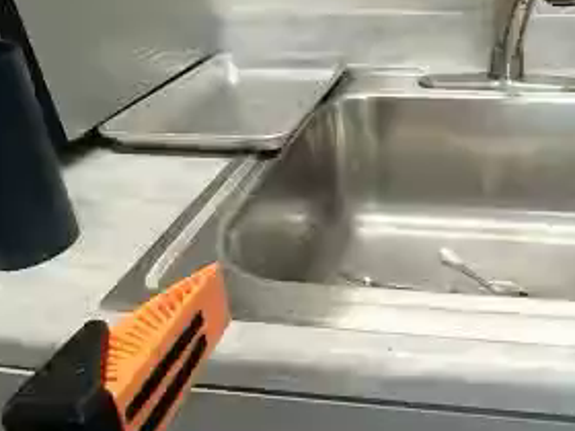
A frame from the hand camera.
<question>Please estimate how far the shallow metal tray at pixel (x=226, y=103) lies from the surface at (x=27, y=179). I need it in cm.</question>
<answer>That's roughly 33.4 cm.</answer>
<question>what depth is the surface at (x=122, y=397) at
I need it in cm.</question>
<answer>13.7 cm from the camera.</answer>
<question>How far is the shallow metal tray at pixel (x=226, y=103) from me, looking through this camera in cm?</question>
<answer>72.2 cm.</answer>
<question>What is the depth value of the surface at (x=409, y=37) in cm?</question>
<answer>Roughly 76.4 cm.</answer>
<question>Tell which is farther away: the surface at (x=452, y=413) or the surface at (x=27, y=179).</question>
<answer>The more distant is the surface at (x=27, y=179).</answer>
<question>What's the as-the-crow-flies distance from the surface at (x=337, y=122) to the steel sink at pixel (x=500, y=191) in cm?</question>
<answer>It's about 27.0 cm.</answer>
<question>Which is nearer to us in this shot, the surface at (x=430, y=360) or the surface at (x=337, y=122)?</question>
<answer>the surface at (x=430, y=360)</answer>
